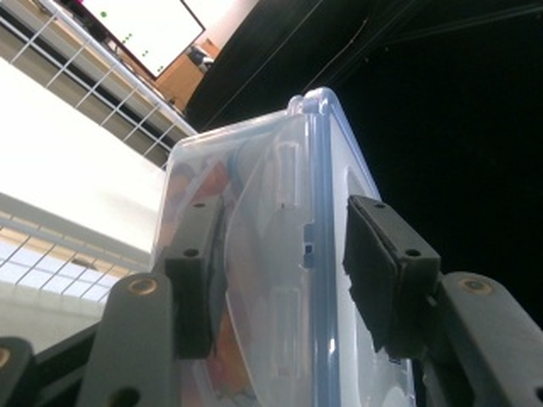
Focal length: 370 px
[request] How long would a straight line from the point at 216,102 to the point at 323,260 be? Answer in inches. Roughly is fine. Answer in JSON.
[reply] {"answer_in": 71}
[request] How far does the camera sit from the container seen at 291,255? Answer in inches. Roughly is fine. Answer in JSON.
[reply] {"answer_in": 4}
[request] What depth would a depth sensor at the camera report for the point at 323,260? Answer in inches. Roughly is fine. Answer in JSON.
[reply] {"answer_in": 4}
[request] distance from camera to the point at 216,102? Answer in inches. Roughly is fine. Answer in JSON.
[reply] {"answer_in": 71}
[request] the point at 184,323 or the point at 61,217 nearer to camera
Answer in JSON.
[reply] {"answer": "point at 184,323"}
